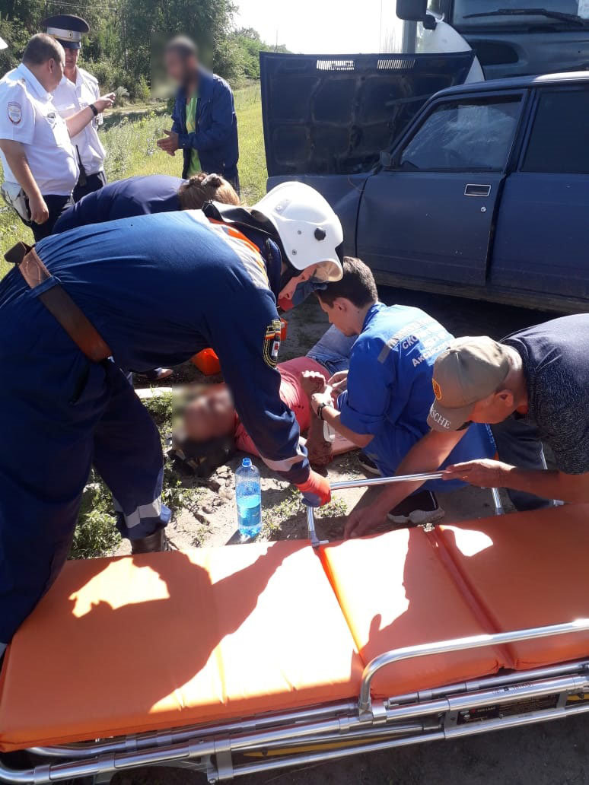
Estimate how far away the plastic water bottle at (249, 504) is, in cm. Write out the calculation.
Edges: (245, 457), (251, 540)
Real size ~ 40.7 cm
Size in the image = sqrt((251 - 245)**2 + (540 - 457)**2) = 83 px
Focal length ~ 610 px
Distance = focal length * real size / size in the image = 610 * 40.7 / 83 = 299.1 cm
